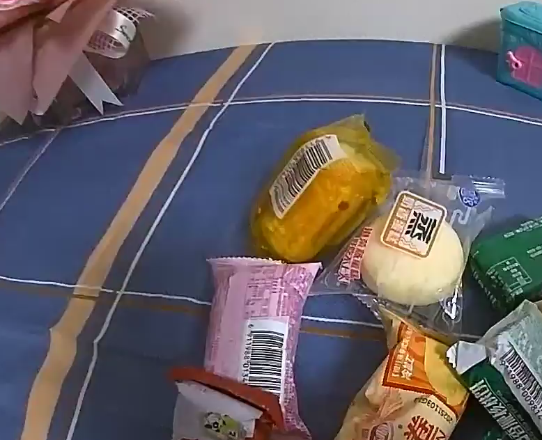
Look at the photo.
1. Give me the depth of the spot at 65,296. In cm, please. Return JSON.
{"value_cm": 29.0}
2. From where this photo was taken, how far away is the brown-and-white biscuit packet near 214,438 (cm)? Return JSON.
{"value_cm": 15.5}
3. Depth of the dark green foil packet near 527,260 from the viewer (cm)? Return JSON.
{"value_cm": 20.5}
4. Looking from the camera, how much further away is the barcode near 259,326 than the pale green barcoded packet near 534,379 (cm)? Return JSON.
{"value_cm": 5.4}
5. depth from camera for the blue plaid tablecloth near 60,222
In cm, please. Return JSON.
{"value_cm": 35.4}
